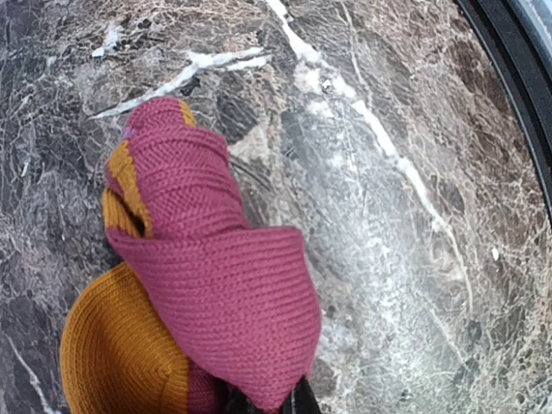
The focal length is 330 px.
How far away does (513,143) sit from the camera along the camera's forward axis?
0.408ft

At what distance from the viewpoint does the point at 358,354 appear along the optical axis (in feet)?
0.35

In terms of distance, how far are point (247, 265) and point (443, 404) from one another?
107 mm

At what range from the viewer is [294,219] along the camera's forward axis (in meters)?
0.11

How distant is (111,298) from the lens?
0.288 feet

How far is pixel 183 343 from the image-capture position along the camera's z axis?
0.232ft

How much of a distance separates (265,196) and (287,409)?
6.8cm

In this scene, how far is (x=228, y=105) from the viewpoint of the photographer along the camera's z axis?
11.6cm

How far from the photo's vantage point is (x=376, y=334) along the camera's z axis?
109 millimetres

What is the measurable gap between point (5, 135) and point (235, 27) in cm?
10.9

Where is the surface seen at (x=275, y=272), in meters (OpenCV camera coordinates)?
(0.000, 0.014, 0.073)

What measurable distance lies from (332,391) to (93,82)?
14.9 centimetres

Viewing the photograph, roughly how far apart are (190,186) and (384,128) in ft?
0.26

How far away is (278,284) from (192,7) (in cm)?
11.9

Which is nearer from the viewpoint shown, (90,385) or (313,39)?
(90,385)

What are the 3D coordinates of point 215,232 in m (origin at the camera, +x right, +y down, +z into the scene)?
(-0.013, 0.005, 0.070)

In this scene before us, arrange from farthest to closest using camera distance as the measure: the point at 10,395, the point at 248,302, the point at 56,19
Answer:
the point at 56,19, the point at 10,395, the point at 248,302

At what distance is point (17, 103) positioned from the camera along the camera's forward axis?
0.11 meters

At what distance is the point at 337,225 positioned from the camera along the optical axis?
0.370 feet

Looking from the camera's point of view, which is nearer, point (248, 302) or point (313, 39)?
point (248, 302)

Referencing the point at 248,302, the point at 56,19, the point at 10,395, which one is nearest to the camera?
the point at 248,302

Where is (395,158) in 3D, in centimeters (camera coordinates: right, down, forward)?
(4.5, -1.8, 11.8)

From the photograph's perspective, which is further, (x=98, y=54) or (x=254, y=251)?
(x=98, y=54)
